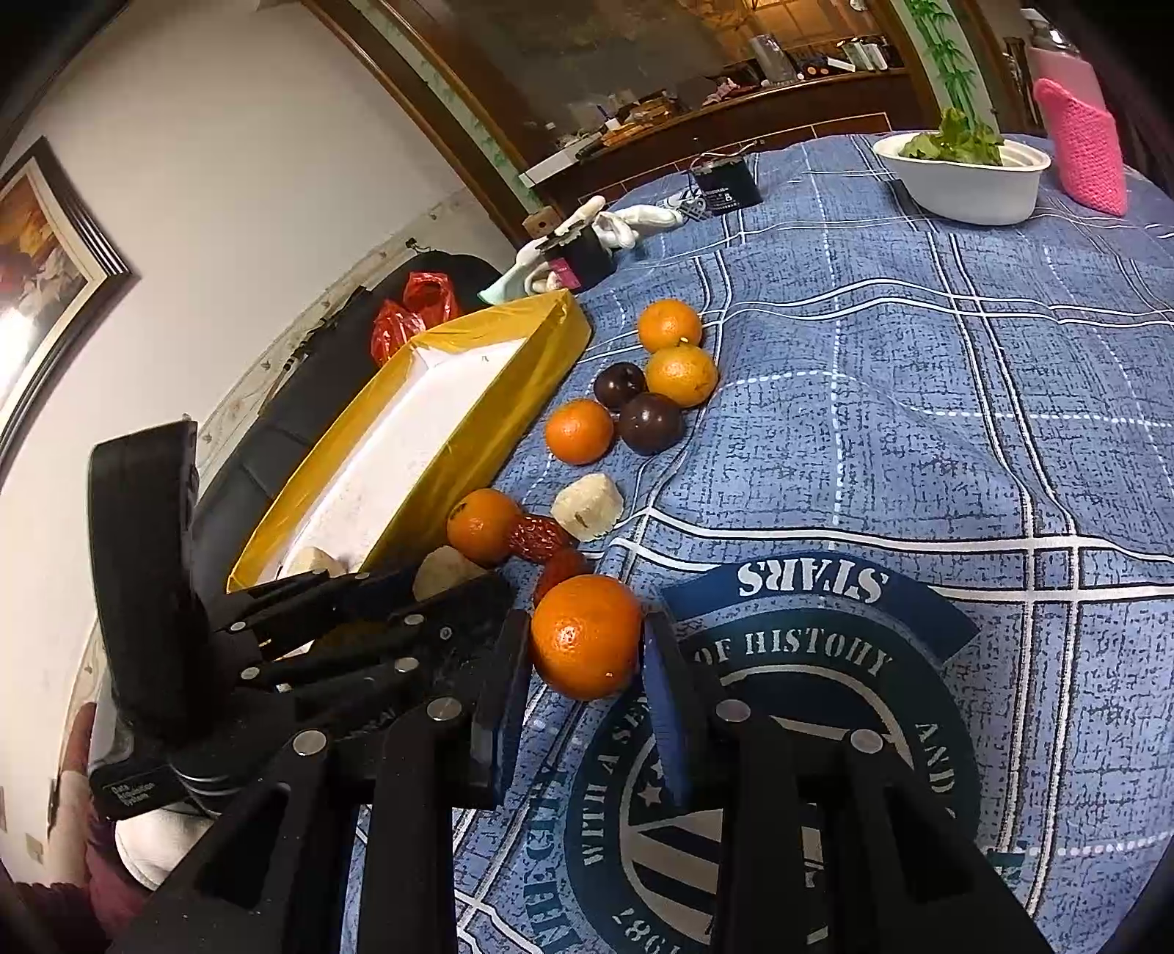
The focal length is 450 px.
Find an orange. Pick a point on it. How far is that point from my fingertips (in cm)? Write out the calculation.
Where the fingertips would meet: at (585, 629), depth ≈ 12.9 cm
Orange: at (585, 635), depth ≈ 10.6 cm
Forward = object depth - fingertip depth = 10.6 - 12.9 = -2.3 cm
Right of the fingertips ≈ 0.0 cm
Down from the fingertips ≈ -0.5 cm
Total distance = sqrt(forward^2 + right^2 + down^2) = sqrt((-2.3)^2 + 0.0^2 + (-0.5)^2) = 2.4 cm
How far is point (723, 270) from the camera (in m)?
0.255
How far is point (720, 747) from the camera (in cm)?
7.0
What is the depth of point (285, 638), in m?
0.151
